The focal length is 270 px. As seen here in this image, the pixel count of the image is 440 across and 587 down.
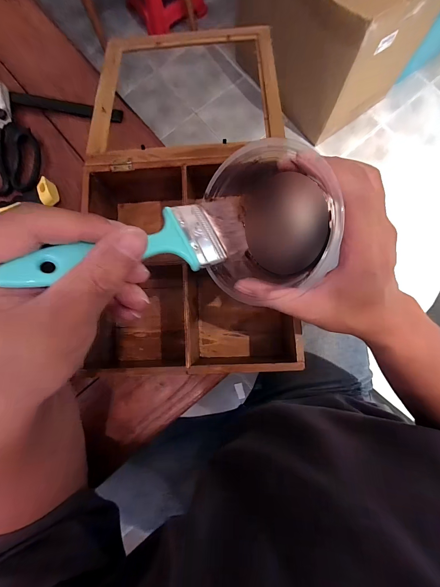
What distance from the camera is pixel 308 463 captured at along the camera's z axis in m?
0.25

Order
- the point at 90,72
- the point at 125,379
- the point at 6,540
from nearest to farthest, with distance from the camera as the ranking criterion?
the point at 6,540 → the point at 125,379 → the point at 90,72

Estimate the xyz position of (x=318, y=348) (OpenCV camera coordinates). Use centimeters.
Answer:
(19.8, 11.1, 54.4)

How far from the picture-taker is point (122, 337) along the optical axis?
0.37 metres

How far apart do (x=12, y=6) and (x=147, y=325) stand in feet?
1.96

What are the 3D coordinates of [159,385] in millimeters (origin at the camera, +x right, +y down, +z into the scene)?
(-81, 122, 361)

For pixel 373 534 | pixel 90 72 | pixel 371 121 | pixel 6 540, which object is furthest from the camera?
pixel 371 121

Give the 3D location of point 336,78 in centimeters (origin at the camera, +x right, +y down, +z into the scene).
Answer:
(40.4, -74.5, 93.8)

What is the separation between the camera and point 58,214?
13.4 centimetres

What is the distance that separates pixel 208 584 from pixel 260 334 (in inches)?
9.20

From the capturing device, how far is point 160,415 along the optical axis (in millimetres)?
359

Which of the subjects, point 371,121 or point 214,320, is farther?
point 371,121

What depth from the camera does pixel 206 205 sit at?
208mm

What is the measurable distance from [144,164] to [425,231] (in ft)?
4.68

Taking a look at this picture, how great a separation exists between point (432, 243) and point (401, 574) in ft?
4.76

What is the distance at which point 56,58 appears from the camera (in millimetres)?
439

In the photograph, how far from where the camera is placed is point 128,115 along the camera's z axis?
419 millimetres

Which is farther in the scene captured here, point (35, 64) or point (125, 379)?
point (35, 64)

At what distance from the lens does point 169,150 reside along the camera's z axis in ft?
1.06

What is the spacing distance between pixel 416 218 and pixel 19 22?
1.53 m

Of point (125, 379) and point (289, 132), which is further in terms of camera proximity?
point (289, 132)

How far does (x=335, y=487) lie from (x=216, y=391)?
79.4 centimetres

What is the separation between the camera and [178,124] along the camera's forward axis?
50.85 inches
